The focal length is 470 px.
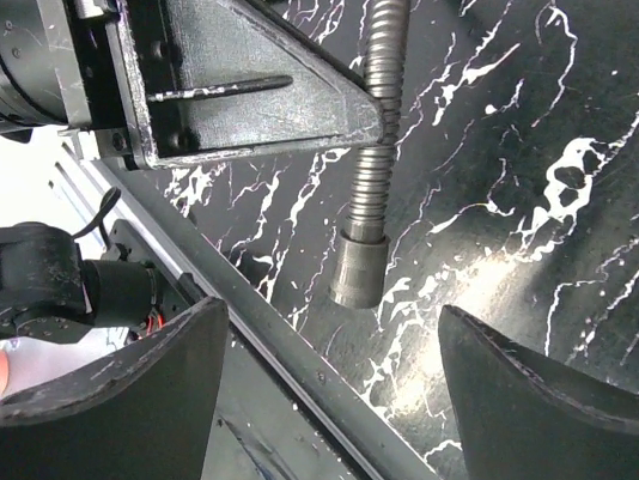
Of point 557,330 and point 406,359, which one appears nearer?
point 557,330

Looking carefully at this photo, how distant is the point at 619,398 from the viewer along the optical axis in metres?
0.071

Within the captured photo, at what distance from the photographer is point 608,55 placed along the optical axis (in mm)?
236

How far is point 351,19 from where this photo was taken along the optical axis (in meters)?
0.346

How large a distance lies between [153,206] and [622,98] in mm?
419

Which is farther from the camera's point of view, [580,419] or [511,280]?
[511,280]

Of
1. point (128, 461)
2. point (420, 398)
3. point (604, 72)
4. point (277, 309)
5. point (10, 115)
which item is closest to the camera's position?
point (128, 461)

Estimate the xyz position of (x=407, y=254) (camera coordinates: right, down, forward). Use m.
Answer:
(0.056, 0.009, 0.296)

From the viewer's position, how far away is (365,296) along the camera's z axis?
0.587 ft

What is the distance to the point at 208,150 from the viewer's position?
168mm

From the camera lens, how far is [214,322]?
138mm

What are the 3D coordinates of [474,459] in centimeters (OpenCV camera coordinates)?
(3.6, 5.1, 10.7)

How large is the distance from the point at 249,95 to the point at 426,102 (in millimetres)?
172

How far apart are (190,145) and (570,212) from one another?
0.190 metres

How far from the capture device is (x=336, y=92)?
0.151 metres

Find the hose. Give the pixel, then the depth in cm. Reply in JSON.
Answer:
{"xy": [382, 79], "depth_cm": 16.1}

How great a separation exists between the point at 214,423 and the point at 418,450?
0.184m

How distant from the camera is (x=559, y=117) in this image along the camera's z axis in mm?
247
